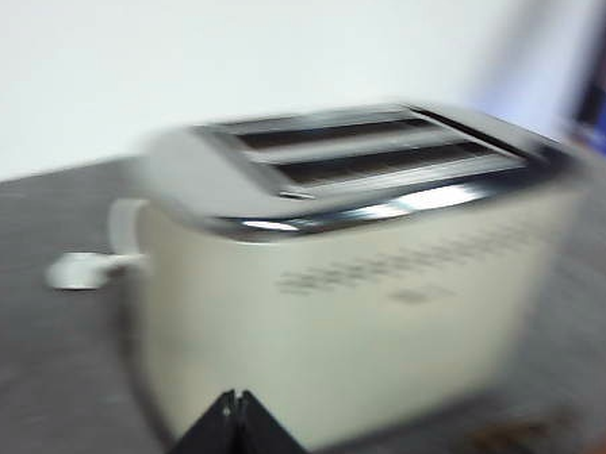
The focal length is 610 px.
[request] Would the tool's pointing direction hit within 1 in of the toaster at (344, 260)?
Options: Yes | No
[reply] No
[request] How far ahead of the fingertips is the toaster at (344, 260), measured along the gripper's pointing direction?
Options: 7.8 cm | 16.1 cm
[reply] 16.1 cm
